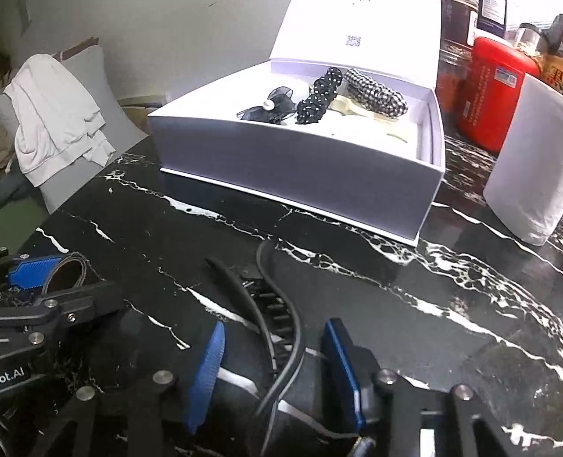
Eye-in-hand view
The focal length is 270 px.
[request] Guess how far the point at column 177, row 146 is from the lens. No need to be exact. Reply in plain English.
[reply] The distance from the camera to the point at column 177, row 146 is 20 cm.
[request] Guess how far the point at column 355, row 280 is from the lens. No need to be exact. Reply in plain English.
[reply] The distance from the camera to the point at column 355, row 280 is 15 cm.
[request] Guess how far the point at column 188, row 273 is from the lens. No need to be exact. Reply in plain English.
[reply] The distance from the camera to the point at column 188, row 273 is 15 cm.
